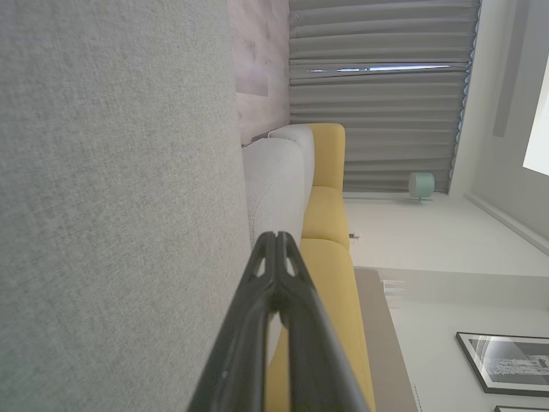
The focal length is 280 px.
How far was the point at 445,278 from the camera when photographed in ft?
6.22

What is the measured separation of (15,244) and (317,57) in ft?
12.12

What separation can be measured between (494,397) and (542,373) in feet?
1.13

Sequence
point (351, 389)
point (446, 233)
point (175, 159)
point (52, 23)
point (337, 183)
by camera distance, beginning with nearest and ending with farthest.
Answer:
point (351, 389), point (52, 23), point (175, 159), point (446, 233), point (337, 183)

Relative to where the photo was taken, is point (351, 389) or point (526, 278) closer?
point (351, 389)

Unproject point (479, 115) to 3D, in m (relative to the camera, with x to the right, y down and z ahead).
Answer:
(2.329, -1.026, 3.145)

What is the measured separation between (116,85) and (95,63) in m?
0.01

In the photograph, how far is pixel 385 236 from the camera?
243.0 centimetres

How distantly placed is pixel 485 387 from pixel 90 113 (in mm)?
1935

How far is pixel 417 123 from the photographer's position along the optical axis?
3.33 meters

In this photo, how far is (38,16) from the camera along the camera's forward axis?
0.352 feet

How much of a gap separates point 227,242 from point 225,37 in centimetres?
23.7

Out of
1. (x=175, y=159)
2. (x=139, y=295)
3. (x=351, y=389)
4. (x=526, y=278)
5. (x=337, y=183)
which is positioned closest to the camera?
(x=351, y=389)

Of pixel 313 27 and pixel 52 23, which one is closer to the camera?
pixel 52 23

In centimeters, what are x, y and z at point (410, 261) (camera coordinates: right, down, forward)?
(100.0, 40.7, 202.8)

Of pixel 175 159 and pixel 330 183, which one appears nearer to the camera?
pixel 175 159

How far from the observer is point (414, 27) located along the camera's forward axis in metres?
3.05

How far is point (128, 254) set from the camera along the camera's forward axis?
6.08 inches

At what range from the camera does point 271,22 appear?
7.512 ft

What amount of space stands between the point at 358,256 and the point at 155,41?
211.7 centimetres

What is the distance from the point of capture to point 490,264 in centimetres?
193.9

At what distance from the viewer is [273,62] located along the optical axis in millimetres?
2438

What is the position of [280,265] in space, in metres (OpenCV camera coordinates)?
(0.002, 0.018, 0.083)
